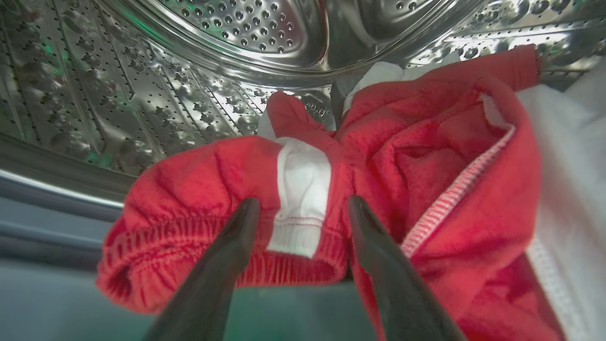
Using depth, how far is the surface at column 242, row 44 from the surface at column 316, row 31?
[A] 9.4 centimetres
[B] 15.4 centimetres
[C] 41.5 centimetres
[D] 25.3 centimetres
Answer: [A]
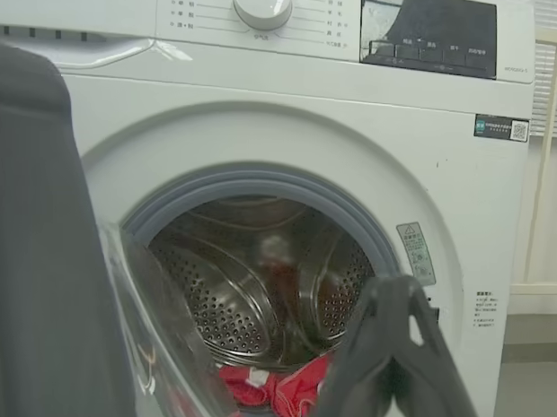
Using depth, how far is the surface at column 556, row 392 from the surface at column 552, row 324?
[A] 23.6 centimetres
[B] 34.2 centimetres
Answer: [B]
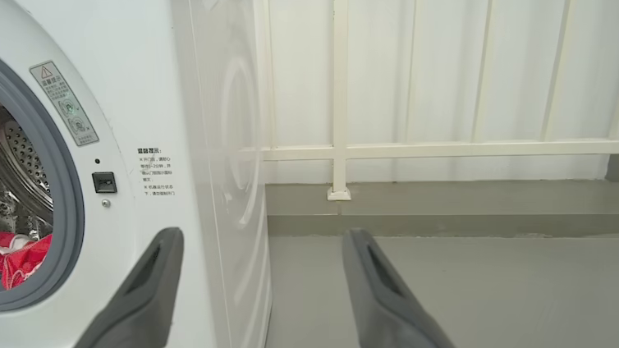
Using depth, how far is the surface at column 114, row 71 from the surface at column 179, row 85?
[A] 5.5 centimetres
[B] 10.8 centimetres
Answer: [A]
